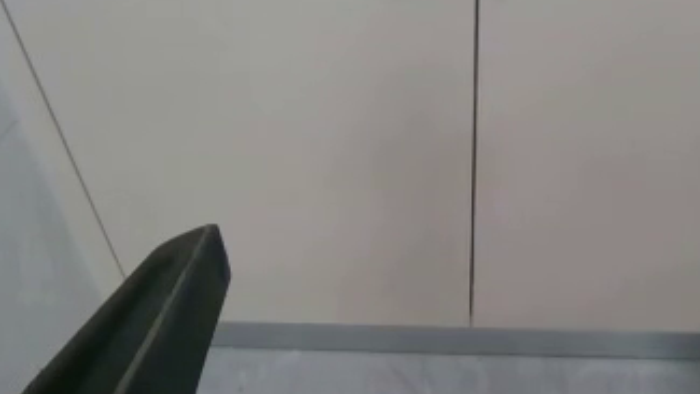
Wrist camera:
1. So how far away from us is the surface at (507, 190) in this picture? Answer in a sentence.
The camera is 71.7 cm from the surface at (507, 190).
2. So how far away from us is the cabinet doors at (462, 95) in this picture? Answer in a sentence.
The camera is 65.4 cm from the cabinet doors at (462, 95).
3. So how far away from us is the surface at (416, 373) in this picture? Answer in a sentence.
The camera is 97.4 cm from the surface at (416, 373).
